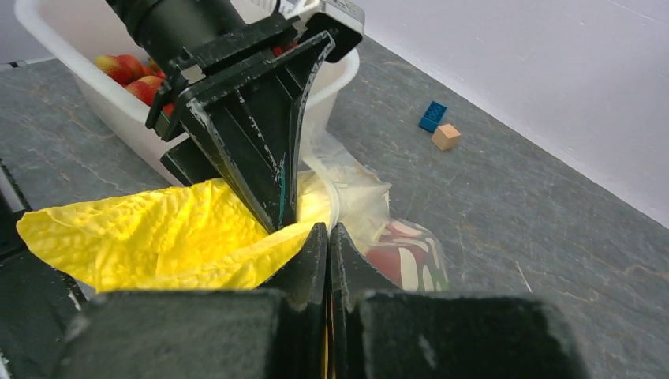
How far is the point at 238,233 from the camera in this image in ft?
0.561

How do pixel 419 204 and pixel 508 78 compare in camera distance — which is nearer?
pixel 419 204

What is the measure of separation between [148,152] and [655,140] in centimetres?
75.0

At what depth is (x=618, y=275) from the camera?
18.70 inches

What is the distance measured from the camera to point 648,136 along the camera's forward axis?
548 millimetres

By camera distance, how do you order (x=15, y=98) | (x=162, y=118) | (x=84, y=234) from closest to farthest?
(x=84, y=234)
(x=162, y=118)
(x=15, y=98)

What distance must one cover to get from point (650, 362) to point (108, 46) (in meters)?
0.804

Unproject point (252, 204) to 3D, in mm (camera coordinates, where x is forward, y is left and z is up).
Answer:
(168, 39, -7)

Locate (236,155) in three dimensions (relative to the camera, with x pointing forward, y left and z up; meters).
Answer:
(0.165, 0.047, 0.017)

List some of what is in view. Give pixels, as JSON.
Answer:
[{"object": "bag", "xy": [355, 198]}]

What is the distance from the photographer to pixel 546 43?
1.930ft

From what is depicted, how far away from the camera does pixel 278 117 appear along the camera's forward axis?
0.601 ft

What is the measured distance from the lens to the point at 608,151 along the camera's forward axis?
59.6 centimetres

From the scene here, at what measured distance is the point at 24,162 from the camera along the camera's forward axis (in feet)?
1.331

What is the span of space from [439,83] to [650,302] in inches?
19.89

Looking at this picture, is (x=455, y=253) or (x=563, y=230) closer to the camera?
(x=455, y=253)

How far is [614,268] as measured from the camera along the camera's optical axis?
0.482 meters
